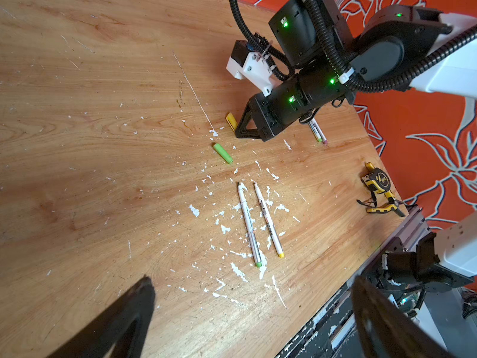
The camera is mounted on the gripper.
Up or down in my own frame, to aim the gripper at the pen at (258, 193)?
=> Move down.
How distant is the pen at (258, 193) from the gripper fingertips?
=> I'd put it at 11.0 inches.
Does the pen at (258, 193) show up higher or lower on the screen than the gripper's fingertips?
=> In the picture, the pen at (258, 193) appears higher than the gripper's fingertips.
